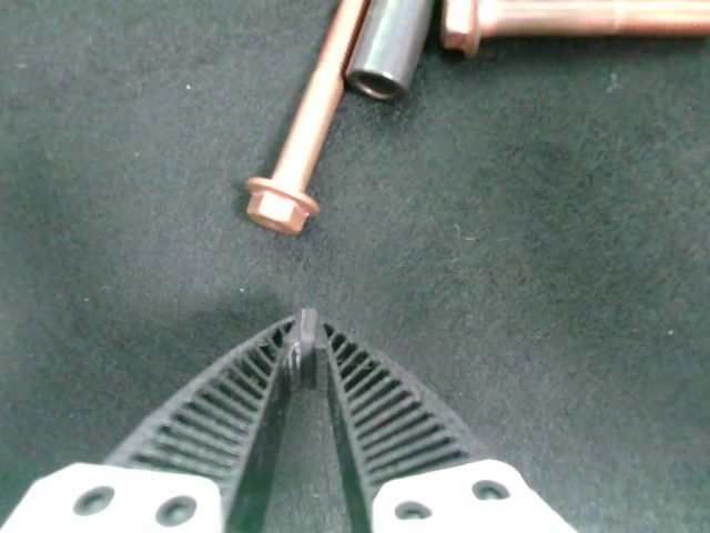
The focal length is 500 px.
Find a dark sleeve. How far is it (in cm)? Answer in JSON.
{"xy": [387, 47], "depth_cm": 13.2}
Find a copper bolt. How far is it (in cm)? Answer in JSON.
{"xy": [307, 117], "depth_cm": 13.7}
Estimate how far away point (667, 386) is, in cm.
12.6
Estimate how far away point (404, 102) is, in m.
0.144
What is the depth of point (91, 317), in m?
0.147
